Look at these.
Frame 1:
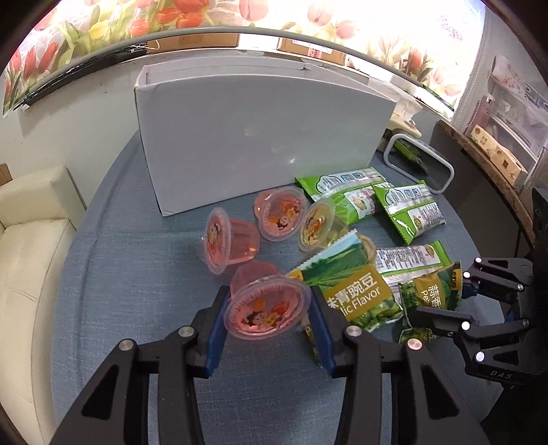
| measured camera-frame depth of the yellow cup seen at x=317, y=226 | 165 millimetres. |
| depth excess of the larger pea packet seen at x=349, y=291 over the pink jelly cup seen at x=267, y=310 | 29 millimetres. |
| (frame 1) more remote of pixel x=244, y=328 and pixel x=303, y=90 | Pixel x=303, y=90. |
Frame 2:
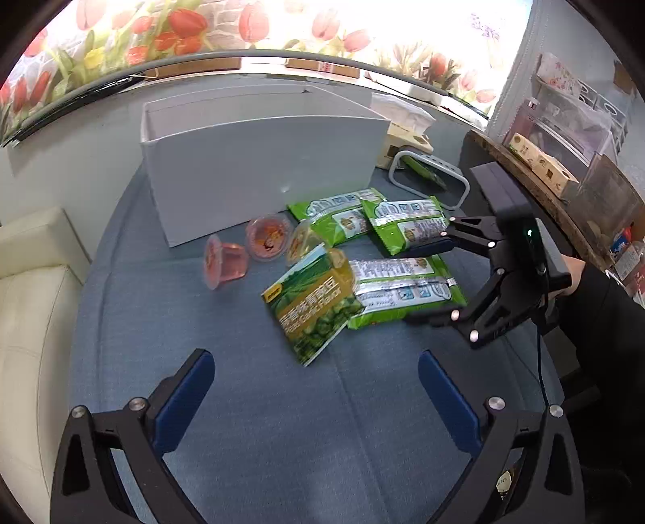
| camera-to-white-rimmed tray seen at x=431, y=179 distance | 396 millimetres. |
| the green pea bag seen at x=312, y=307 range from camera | 184 millimetres. |
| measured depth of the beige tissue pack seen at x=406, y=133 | 375 millimetres. |
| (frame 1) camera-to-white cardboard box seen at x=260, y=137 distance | 162 millimetres. |
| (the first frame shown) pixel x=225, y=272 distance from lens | 156 millimetres. |
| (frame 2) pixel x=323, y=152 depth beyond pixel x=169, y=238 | 33 millimetres. |
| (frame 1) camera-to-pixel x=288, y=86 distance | 133 millimetres. |
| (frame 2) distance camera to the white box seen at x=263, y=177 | 234 millimetres. |
